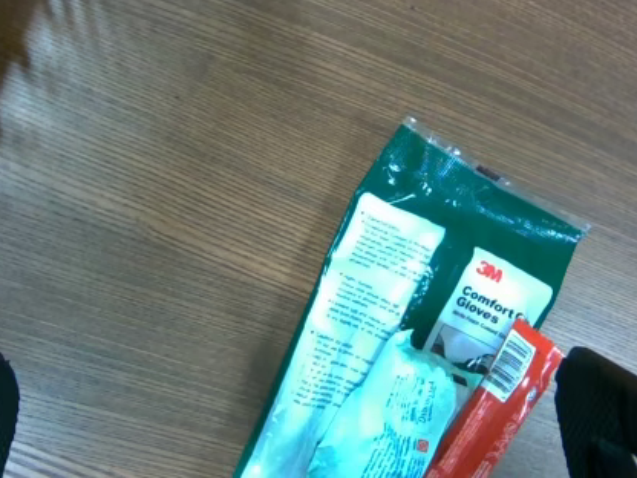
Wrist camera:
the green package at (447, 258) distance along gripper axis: 6.3 inches
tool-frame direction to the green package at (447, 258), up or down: down
